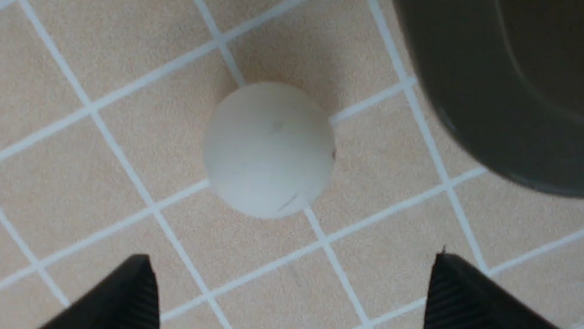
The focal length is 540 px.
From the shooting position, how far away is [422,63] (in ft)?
0.27

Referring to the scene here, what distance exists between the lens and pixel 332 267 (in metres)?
0.19

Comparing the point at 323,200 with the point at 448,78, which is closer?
the point at 448,78

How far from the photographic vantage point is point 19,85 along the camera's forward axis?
167 millimetres

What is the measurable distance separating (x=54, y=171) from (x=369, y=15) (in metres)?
0.11

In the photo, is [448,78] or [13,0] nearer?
[448,78]

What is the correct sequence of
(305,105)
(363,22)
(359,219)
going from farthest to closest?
(359,219)
(363,22)
(305,105)

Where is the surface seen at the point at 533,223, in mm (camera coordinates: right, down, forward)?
(83, 20, 189)

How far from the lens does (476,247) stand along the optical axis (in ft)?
0.63

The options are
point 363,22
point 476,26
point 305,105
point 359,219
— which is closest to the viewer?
point 476,26

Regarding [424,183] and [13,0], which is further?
[424,183]

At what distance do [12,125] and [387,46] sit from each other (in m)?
0.12

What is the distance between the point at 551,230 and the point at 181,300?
5.20 inches

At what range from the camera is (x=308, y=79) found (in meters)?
0.17

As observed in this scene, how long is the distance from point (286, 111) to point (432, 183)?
0.07 meters

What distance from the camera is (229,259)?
0.19m

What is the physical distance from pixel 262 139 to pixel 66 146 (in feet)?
0.24

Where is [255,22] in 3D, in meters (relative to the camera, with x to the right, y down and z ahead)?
(-0.011, -0.043, 0.164)

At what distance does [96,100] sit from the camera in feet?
0.56

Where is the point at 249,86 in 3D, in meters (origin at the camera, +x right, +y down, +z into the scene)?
(-0.012, -0.022, 0.149)

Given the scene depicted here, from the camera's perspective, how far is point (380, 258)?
7.51 inches

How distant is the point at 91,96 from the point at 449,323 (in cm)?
12.4

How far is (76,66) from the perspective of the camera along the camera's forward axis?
16.5 centimetres
